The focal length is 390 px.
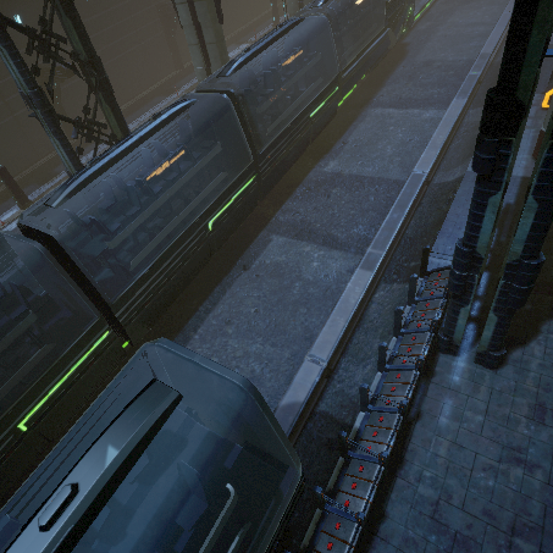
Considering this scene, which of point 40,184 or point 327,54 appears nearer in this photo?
point 327,54

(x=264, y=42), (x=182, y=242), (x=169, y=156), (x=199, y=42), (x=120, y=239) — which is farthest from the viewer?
(x=199, y=42)

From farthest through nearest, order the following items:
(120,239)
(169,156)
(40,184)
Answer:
(40,184), (169,156), (120,239)

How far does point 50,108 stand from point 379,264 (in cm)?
1221

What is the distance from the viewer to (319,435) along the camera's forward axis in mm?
10582

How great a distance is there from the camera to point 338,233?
16259 millimetres

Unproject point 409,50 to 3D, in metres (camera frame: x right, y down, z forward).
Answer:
(9.26, -16.05, 28.57)

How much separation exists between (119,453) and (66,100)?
1095 inches

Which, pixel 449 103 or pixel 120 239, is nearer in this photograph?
pixel 120 239

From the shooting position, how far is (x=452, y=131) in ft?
65.0

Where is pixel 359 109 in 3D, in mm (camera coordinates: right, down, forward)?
(4791, -9938, 23625)

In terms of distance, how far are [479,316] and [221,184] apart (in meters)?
9.67

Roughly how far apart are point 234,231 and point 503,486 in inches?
447

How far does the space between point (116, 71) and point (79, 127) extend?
1836 centimetres

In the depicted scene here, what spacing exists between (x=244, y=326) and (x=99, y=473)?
9297mm

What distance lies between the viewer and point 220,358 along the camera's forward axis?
12888 millimetres

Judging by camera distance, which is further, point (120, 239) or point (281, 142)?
point (281, 142)

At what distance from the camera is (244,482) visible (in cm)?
775

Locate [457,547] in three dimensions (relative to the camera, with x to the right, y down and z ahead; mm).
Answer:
(3336, 5092, 7950)

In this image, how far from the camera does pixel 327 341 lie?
11.9 m

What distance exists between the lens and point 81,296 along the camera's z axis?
994cm

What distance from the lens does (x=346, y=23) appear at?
2033 centimetres

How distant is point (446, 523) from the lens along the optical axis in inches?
324
